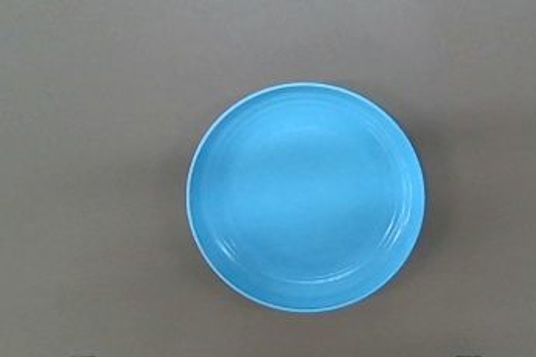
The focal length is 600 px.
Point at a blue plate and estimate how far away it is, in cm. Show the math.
Position in the image: (305, 187)
Edge pixels: (187, 197), (423, 197)
Span in pixels = 423 - 187 = 236 px
Real span ≈ 19.6 cm
Depth = focal length × real span / span in pixels = 600 × 19.6 / 236 = 49.8 cm
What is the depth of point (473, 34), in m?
0.497
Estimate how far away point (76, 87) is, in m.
0.506
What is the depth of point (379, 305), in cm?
53.9
